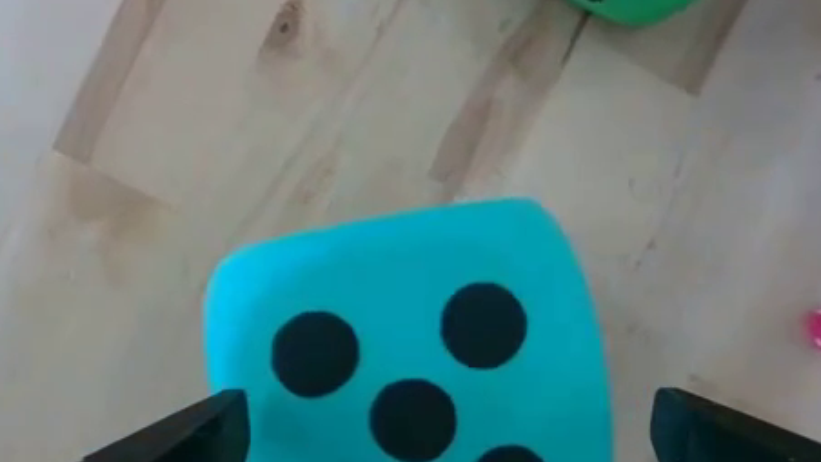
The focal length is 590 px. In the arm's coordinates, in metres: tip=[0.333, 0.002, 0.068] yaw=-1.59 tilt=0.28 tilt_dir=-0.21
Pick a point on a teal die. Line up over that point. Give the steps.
Teal die: pixel (411, 402)
Where the gripper would land: (453, 406)
Error right in the picture ≈ -0.008 m
Error up in the picture ≈ 0.001 m
Picture right, in the arm's axes = (cos(yaw), sin(yaw)) = (cos(-1.59), sin(-1.59)) = (-0.019, -1.000)
Picture up, in the arm's axes = (-sin(yaw), cos(yaw)) = (1.000, -0.019)
Move = error right × picture right + error up × picture up = -0.008 × (-0.019, -1.000) + 0.001 × (1.000, -0.019) = (0.001, 0.008) m
Goal = tip + move = (0.333, 0.002) + (0.001, 0.008) = (0.334, 0.010) m
Length of the move = √(0.001² + 0.008²) = 0.008 m
Lined up already (within 0.02 m)? 0.008 < 0.02, so yes
